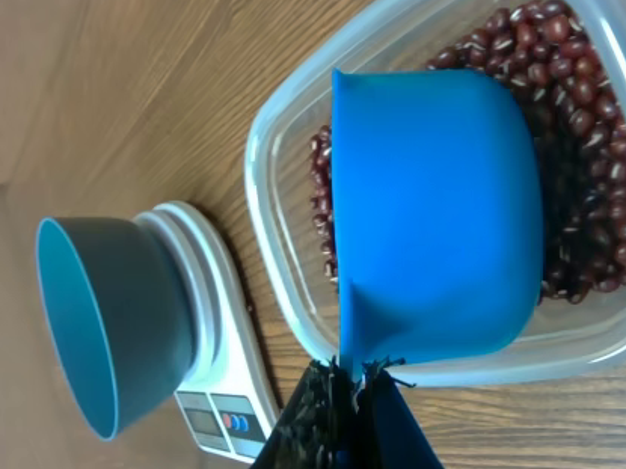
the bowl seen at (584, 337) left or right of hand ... right
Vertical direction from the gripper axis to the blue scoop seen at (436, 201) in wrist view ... up
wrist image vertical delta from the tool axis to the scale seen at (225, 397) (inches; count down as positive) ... +8.6
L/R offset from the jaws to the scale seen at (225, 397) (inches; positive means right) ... -4.2
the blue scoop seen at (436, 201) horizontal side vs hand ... right
